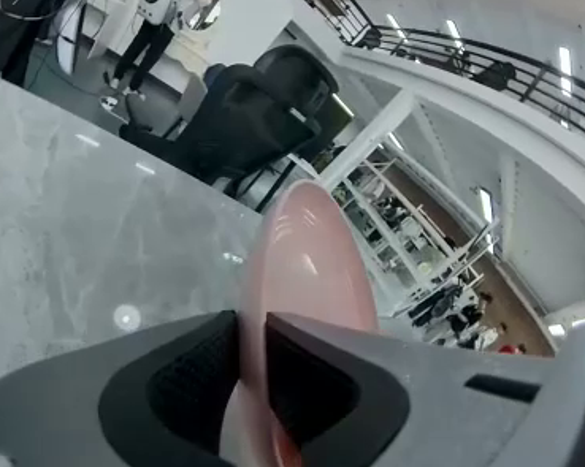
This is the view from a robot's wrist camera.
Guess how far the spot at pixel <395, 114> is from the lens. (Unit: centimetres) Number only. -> 318.5
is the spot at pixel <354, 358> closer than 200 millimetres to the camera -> yes
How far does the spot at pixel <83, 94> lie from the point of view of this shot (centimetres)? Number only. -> 133.5
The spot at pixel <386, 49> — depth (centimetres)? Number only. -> 381.8
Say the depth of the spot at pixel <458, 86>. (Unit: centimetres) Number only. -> 242.6
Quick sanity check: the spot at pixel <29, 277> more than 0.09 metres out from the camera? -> yes
